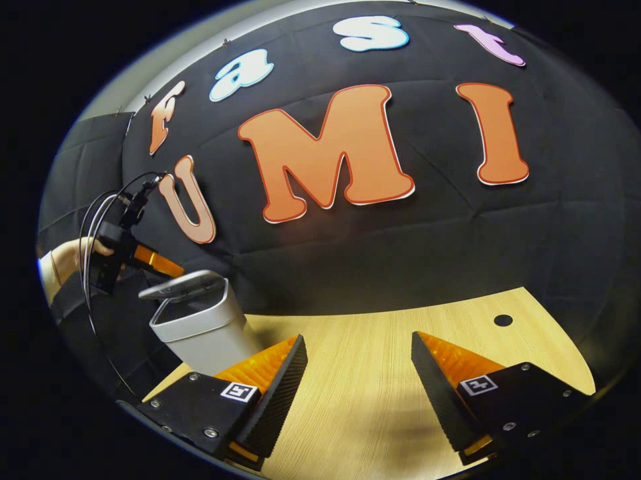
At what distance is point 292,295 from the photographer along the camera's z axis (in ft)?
2.49

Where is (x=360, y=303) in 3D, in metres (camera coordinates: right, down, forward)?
(0.134, 0.246, 0.694)

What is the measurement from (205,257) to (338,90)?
840 mm

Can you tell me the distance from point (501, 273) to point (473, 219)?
0.26m

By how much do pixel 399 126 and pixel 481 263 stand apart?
522mm

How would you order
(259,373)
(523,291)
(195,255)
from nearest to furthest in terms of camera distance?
(259,373) → (523,291) → (195,255)

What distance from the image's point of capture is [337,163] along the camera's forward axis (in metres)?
0.52

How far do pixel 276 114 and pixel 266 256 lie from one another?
51.4cm

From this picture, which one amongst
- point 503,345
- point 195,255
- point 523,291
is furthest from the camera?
point 195,255

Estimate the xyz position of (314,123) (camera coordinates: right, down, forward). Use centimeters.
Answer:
(-2.9, -35.6, 49.7)

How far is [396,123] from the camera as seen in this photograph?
443 mm

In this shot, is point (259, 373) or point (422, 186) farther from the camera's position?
point (422, 186)

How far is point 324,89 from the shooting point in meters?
0.45

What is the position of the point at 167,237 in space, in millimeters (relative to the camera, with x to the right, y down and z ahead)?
(-767, -19, 862)

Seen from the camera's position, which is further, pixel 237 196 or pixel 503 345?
pixel 237 196

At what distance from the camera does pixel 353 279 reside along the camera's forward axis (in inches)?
25.98

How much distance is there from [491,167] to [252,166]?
0.69 meters

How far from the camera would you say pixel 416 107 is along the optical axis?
408 mm

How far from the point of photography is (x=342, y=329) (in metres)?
0.63

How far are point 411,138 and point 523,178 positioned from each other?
0.36 m

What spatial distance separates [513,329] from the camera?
361mm

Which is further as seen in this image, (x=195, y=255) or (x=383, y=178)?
(x=195, y=255)

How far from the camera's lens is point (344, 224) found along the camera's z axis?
1.949 ft
